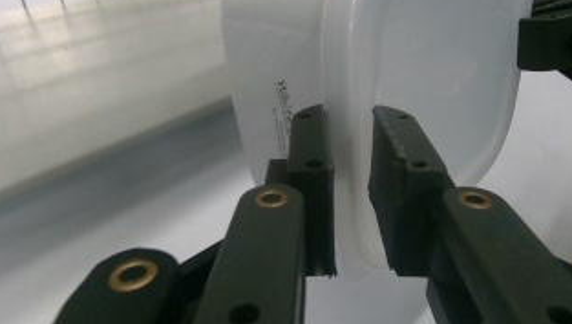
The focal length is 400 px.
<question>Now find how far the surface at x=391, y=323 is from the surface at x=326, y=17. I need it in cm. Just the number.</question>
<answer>18.1</answer>
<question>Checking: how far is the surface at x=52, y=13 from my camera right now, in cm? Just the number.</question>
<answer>31.6</answer>
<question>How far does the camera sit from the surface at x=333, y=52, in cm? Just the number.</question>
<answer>11.4</answer>
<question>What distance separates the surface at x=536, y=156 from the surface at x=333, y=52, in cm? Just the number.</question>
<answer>30.8</answer>
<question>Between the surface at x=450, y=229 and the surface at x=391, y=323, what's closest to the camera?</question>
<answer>surface at x=450, y=229</answer>
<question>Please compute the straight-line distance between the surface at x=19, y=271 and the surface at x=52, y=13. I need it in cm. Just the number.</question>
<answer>20.2</answer>
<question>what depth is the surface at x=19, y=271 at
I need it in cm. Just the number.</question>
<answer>21.3</answer>
